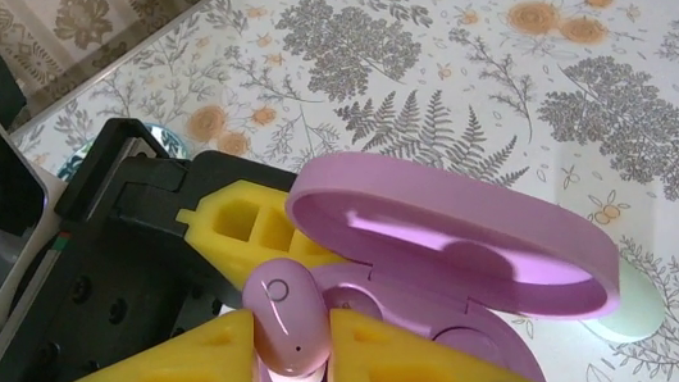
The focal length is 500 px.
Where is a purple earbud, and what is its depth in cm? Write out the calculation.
Pixel: (288, 318)
Edges: (271, 261), (307, 377)
Size in pixels = sqrt((307 - 271)^2 + (377 - 261)^2) = 121 px
True size ≈ 2.1 cm
Distance from the camera = focal length * true size / size in pixels = 500 * 2.1 / 121 = 8.7 cm
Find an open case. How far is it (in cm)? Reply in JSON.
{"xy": [455, 244], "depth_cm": 10.6}
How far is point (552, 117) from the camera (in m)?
0.380
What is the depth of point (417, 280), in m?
0.108
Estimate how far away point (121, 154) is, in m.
0.142
